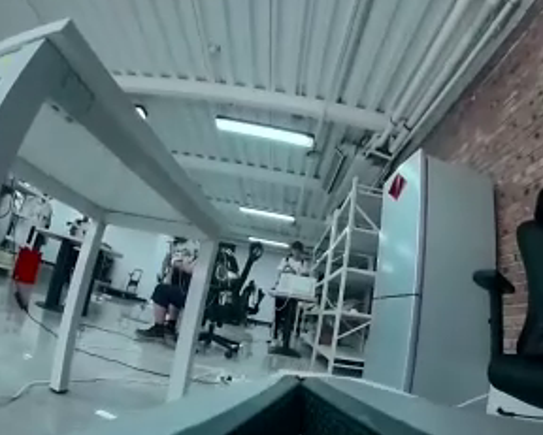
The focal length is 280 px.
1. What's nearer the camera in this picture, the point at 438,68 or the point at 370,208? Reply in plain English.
The point at 438,68 is closer to the camera.
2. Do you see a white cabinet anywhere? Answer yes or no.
Yes
